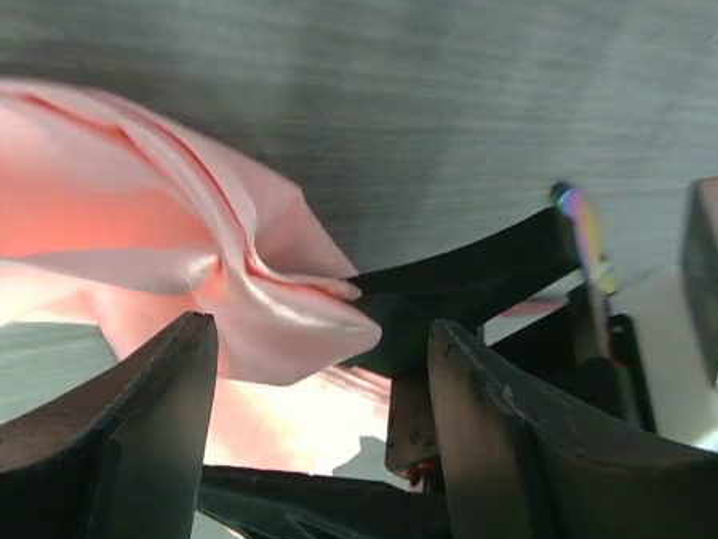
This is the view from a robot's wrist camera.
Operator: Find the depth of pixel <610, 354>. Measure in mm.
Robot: 183 millimeters
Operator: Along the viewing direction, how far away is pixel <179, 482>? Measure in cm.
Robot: 10.9 centimeters
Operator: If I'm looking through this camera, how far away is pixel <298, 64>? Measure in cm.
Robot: 18.9 centimeters
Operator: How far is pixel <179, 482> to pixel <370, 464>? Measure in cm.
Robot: 29.9 centimeters
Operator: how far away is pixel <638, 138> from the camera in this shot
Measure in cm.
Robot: 33.0 centimeters
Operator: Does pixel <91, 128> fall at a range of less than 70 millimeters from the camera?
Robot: No
